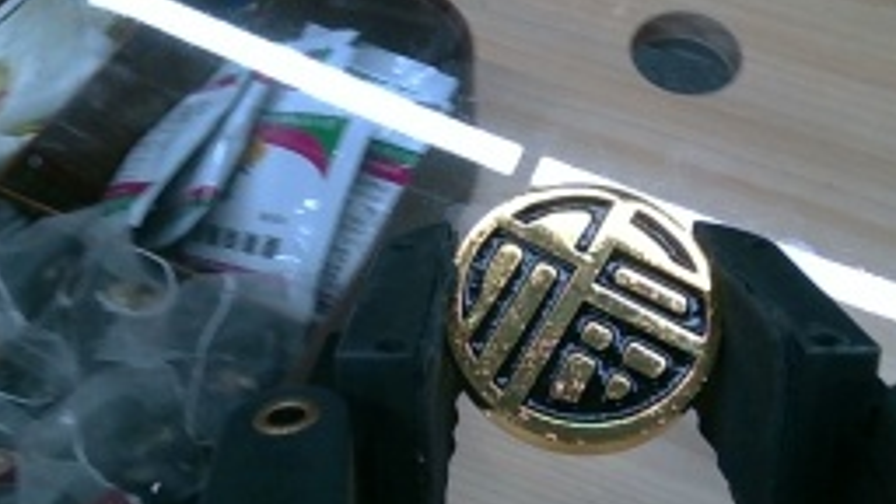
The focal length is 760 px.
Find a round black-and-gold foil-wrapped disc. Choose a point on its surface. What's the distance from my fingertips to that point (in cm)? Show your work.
Where the fingertips would meet: pixel (569, 271), depth ≈ 11.2 cm
Round black-and-gold foil-wrapped disc: pixel (579, 306), depth ≈ 8.8 cm
Ahead = object depth - fingertip depth = 8.8 - 11.2 = -2.4 cm
Right of the fingertips ≈ -0.1 cm
Down from the fingertips ≈ 0.3 cm
Distance = √(ahead² + right² + down²) = √((-2.4)² + (-0.1)² + 0.3²) = 2.4 cm
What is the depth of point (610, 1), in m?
0.355
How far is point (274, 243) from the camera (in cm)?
24.3
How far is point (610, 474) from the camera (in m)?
0.248
